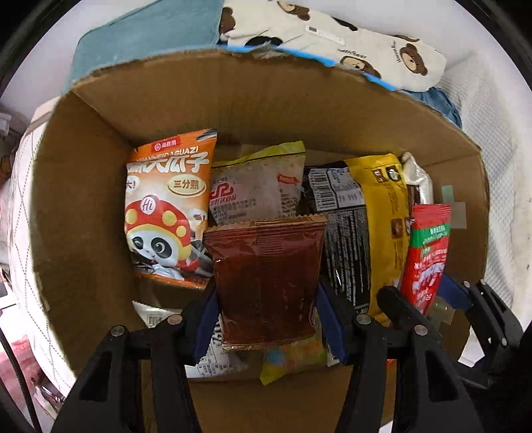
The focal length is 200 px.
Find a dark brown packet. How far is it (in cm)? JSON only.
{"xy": [266, 276], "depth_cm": 10.3}
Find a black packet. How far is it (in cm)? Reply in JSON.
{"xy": [342, 226], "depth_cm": 15.7}
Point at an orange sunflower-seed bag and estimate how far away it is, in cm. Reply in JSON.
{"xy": [166, 206], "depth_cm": 12.4}
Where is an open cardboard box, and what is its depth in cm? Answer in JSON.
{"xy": [100, 186], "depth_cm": 10.0}
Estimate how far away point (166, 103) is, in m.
0.09
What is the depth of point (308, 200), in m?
0.16
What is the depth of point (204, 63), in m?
0.07
